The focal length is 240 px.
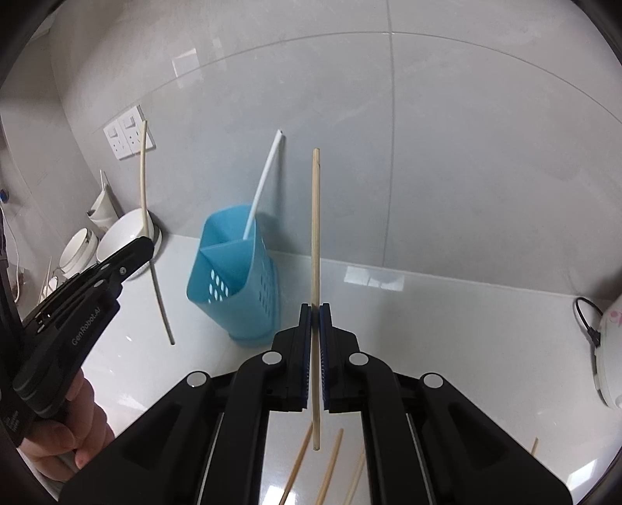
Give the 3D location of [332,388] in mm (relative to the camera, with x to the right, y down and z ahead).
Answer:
(5, 44, 70)

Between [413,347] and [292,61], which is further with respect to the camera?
[413,347]

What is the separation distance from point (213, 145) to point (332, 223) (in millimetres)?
206

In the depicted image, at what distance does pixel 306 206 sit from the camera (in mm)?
331

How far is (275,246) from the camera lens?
16.74 inches

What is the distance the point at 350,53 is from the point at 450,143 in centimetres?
13.4

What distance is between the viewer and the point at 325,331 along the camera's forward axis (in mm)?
99

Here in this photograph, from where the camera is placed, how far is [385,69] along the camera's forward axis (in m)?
0.166

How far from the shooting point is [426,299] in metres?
0.330

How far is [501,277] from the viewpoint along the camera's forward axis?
301mm

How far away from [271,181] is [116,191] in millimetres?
514

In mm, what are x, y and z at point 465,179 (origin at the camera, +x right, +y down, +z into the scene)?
(167, -83, 220)

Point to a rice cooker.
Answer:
(610, 349)

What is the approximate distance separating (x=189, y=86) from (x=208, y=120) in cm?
5.9

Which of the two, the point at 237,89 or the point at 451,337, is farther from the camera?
the point at 451,337

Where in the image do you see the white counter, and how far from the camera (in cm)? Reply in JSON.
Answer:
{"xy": [427, 310], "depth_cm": 31.9}

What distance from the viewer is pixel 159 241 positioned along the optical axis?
18.86 inches

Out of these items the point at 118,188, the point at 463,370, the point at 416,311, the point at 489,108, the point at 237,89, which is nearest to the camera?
the point at 489,108

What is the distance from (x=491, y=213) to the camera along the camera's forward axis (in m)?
0.236

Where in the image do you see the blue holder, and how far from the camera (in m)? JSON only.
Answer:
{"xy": [233, 280], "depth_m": 0.335}
